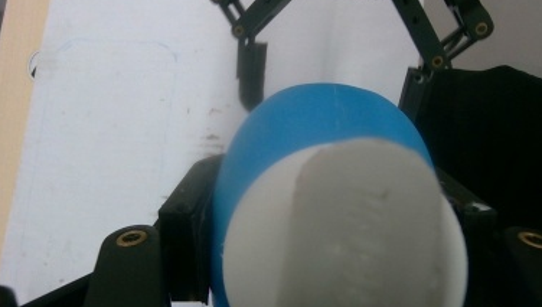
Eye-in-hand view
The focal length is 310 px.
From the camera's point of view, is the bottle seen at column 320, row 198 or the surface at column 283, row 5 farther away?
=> The surface at column 283, row 5
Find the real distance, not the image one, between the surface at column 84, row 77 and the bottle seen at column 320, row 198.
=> Approx. 46.5 cm
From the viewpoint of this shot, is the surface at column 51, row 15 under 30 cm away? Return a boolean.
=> False
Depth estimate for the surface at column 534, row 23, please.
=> Approx. 113.8 cm
